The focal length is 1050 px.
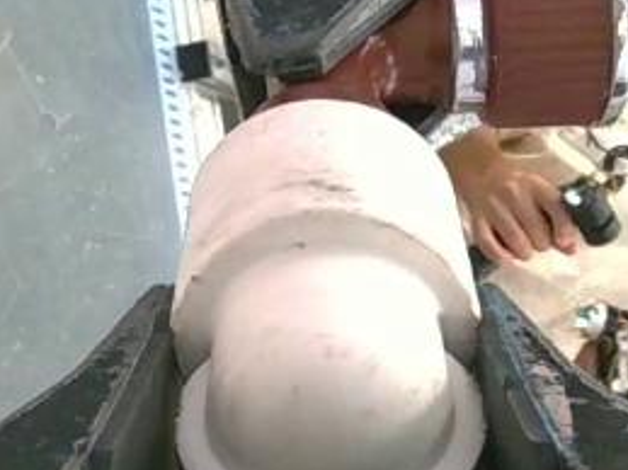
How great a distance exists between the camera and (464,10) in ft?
0.610

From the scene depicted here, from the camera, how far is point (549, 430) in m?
0.095

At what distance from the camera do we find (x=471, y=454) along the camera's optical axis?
0.364 feet

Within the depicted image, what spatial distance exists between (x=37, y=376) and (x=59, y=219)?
0.094 metres

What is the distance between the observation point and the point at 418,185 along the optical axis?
0.123 metres

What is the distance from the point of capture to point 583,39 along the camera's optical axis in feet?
0.597

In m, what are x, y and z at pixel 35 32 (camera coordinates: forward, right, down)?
(0.601, -0.160, -0.117)

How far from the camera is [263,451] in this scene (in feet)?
0.346

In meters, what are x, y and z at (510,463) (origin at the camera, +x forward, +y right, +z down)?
(0.101, 0.019, 0.022)

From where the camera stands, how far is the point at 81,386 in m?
0.108

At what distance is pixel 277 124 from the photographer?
0.131 meters

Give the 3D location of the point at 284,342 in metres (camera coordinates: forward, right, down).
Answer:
(0.107, -0.003, 0.011)

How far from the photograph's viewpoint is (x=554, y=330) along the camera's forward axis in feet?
3.345
